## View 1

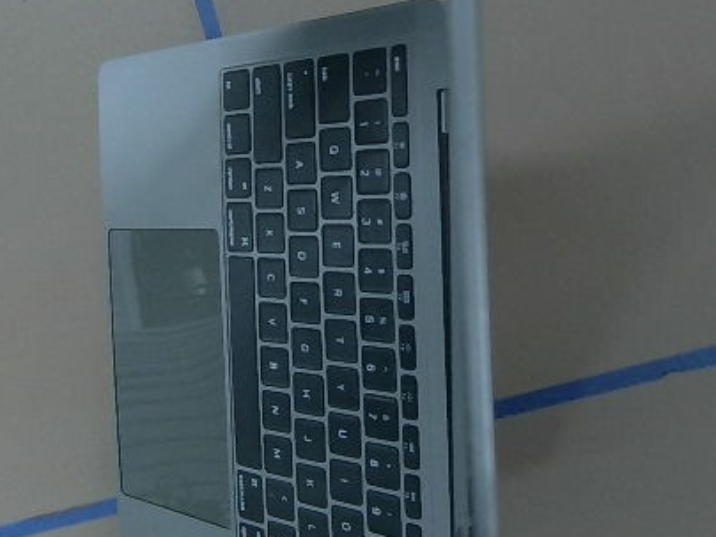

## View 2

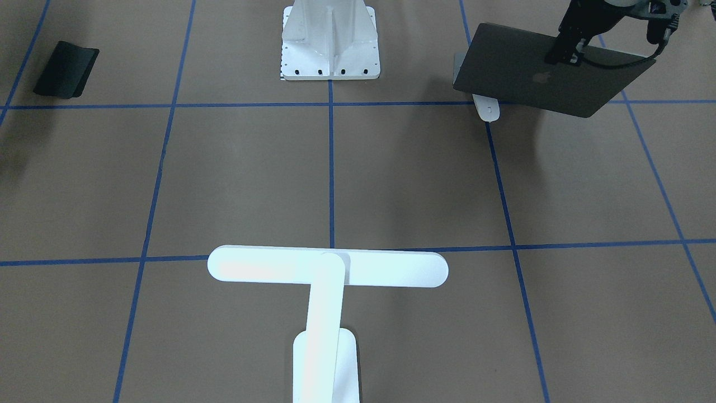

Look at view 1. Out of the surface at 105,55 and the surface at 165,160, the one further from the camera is the surface at 105,55.
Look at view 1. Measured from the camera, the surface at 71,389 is fifty centimetres away.
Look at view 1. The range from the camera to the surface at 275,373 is thirty-one centimetres.
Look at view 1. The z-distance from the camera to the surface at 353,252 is twenty-eight centimetres.
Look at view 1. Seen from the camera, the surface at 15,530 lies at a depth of fifty-two centimetres.
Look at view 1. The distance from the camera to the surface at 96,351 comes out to forty-nine centimetres.
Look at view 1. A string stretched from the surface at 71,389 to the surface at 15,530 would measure ten centimetres.
